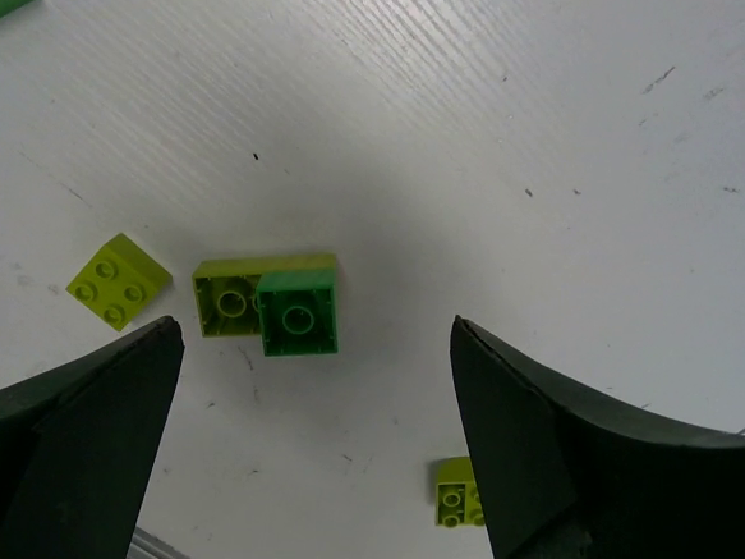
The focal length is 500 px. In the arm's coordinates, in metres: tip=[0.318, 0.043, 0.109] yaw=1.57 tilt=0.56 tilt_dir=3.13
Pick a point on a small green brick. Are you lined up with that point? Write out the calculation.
Small green brick: at (226, 283)
Going straight down, the gripper lands at: (323, 241)
Gap right in the image: about -0.044 m
Gap up in the image: about -0.016 m
Image right, in the arm's axes = (cos(yaw), sin(yaw)) = (cos(1.57), sin(1.57)) = (0.001, 1.000)
Image up, in the arm's axes = (-sin(yaw), cos(yaw)) = (-1.000, 0.001)
Move = gap right * image right + gap up * image up = -0.044 * (0.001, 1.000) + (-0.016) * (-1.000, 0.001) = (0.016, -0.044) m
Target = tip + move = (0.318, 0.043) + (0.016, -0.044) = (0.334, -0.001) m
Distance to move = sqrt(0.016^2 + (-0.044)^2) = 0.047 m
Lined up (within 0.02 m)? 0.047 >= 0.02, so no
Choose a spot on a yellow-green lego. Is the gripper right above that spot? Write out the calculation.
Yellow-green lego: at (119, 283)
Going straight down, the gripper lands at: (323, 241)
Gap right in the image: about -0.093 m
Gap up in the image: about -0.015 m
Image right, in the arm's axes = (cos(yaw), sin(yaw)) = (cos(1.57), sin(1.57)) = (0.001, 1.000)
Image up, in the arm's axes = (-sin(yaw), cos(yaw)) = (-1.000, 0.001)
Move = gap right * image right + gap up * image up = -0.093 * (0.001, 1.000) + (-0.015) * (-1.000, 0.001) = (0.015, -0.093) m
Target = tip + move = (0.318, 0.043) + (0.015, -0.093) = (0.333, -0.050) m
Distance to move = sqrt(0.015^2 + (-0.093)^2) = 0.094 m
Lined up (within 0.02 m)? 0.094 >= 0.02, so no
